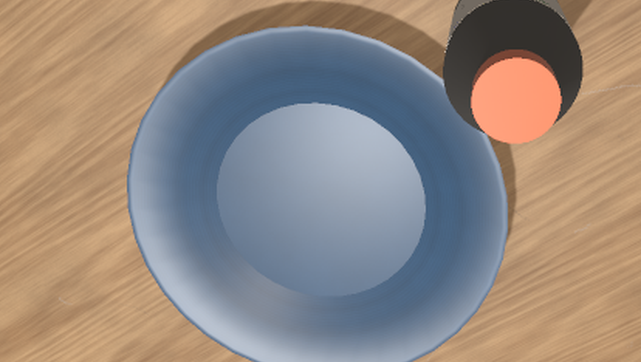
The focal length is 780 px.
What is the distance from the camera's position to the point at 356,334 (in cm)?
44.4

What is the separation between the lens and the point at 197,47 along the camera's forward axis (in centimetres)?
41.0

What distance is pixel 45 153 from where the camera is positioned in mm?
452

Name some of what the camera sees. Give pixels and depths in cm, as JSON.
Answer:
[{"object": "bottle", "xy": [511, 58], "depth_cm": 25.6}, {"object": "plate", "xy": [316, 201], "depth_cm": 42.6}]

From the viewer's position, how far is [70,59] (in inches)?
16.80

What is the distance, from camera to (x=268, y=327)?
0.452 m

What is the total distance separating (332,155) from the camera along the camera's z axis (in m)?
0.414

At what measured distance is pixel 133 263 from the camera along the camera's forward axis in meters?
0.469
